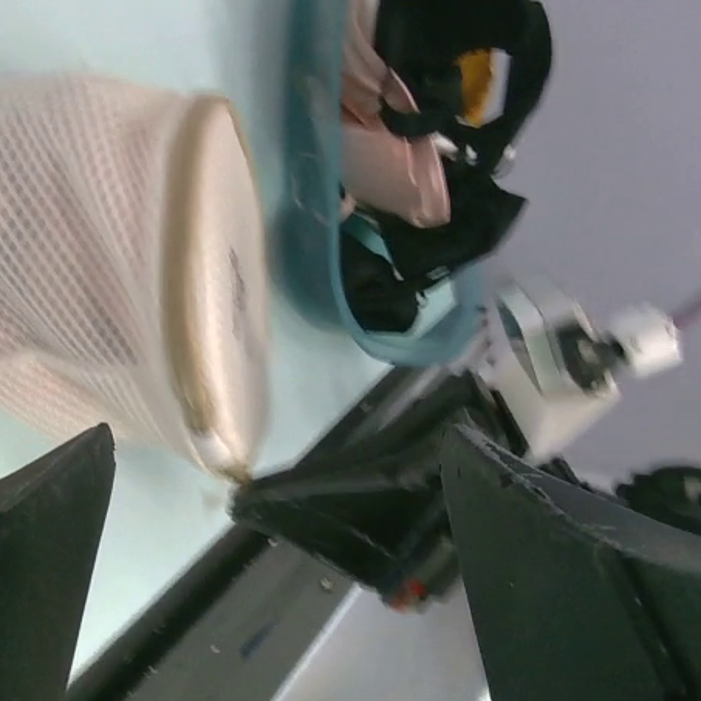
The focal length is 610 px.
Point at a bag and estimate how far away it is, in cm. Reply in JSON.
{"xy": [62, 290], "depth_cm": 22.6}
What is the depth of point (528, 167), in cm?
69.3
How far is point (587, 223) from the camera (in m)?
0.684
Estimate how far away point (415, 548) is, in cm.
27.6
